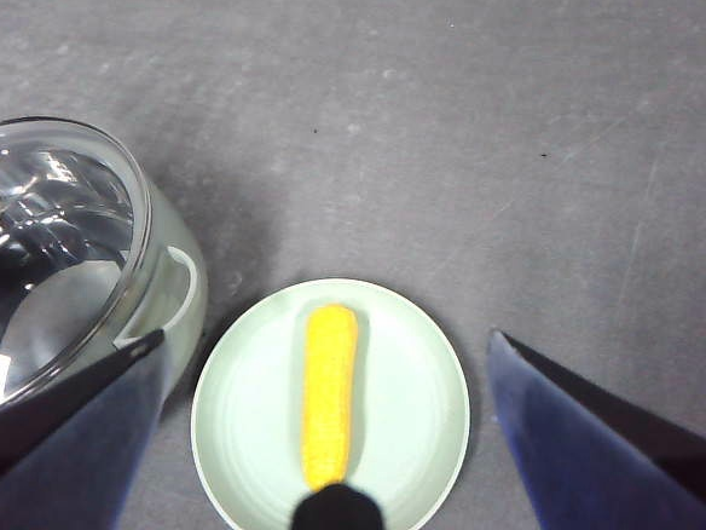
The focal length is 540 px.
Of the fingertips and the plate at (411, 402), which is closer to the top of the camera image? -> the fingertips
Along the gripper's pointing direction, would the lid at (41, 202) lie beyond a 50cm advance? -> no
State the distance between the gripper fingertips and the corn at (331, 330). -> 27.4cm
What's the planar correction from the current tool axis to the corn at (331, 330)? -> right: 0.3cm; down: 13.8cm
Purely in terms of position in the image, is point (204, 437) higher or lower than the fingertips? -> lower
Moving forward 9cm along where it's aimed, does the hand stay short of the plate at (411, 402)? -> yes
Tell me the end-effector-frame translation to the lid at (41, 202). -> left: 23.7cm; down: 6.5cm; forward: 31.9cm
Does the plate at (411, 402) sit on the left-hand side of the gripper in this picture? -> no
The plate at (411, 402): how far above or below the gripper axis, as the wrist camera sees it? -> down: 18.8cm
